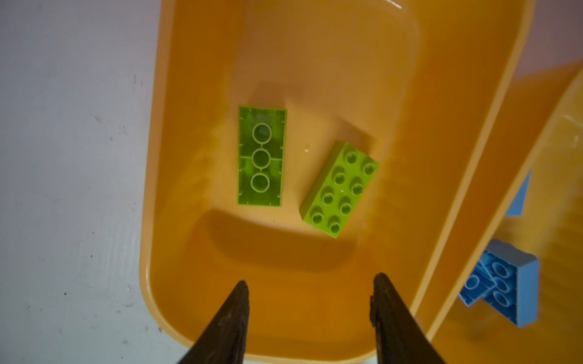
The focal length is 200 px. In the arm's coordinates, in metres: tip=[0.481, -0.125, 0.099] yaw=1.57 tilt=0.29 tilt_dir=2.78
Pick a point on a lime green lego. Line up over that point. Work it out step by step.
Lime green lego: pixel (349, 170)
Spot straight below the gripper: (281, 222)
Offset right in the image ≈ 0.050 m
Offset up in the image ≈ 0.045 m
Image right, in the arm's axes = (cos(yaw), sin(yaw)) = (cos(1.57), sin(1.57)) = (0.001, 1.000)
Image up, in the arm's axes = (-sin(yaw), cos(yaw)) = (-1.000, 0.001)
Move = offset right * image right + offset up * image up = 0.050 * (0.001, 1.000) + 0.045 * (-1.000, 0.001) = (-0.045, 0.050) m
New position = tip + move = (0.481, -0.125) + (-0.045, 0.050) = (0.436, -0.075) m
Distance to move = sqrt((-0.045)^2 + 0.050^2) = 0.067 m
Lined up already (within 0.02 m)? 0.067 >= 0.02, so no
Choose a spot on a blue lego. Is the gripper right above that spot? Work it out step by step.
Blue lego: pixel (513, 266)
Spot straight below the gripper: (281, 222)
Offset right in the image ≈ 0.199 m
Offset up in the image ≈ -0.036 m
Image right, in the arm's axes = (cos(yaw), sin(yaw)) = (cos(1.57), sin(1.57)) = (0.001, 1.000)
Image up, in the arm's axes = (-sin(yaw), cos(yaw)) = (-1.000, 0.001)
Move = offset right * image right + offset up * image up = 0.199 * (0.001, 1.000) + (-0.036) * (-1.000, 0.001) = (0.036, 0.199) m
New position = tip + move = (0.481, -0.125) + (0.036, 0.199) = (0.517, 0.074) m
Distance to move = sqrt(0.036^2 + 0.199^2) = 0.202 m
Lined up (within 0.02 m)? 0.202 >= 0.02, so no
